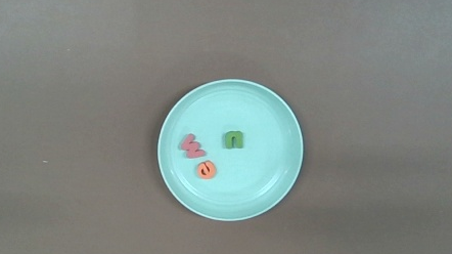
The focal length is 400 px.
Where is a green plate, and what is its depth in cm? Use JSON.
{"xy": [271, 186], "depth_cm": 56.5}
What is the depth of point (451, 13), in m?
0.520
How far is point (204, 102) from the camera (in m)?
0.543
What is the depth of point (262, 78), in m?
0.543
